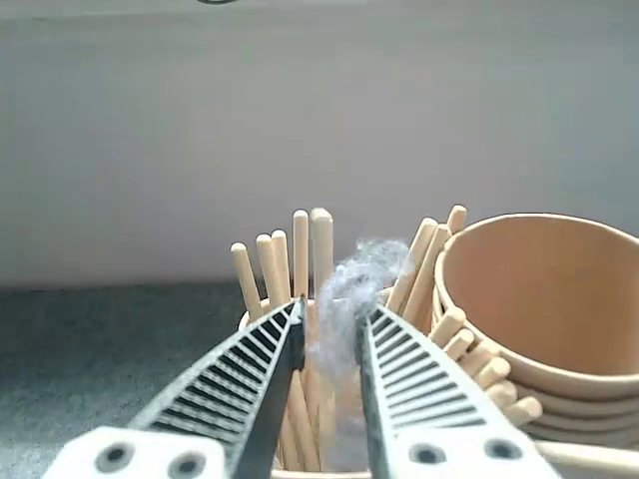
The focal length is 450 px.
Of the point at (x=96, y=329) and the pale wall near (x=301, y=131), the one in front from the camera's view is the pale wall near (x=301, y=131).
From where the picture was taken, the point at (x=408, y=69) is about 33.1 centimeters away.
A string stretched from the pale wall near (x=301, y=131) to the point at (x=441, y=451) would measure 31.3 centimeters.
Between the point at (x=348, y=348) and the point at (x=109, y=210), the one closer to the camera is the point at (x=348, y=348).
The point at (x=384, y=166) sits 37.8 centimeters from the camera.
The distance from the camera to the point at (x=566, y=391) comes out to 12.9 centimeters.
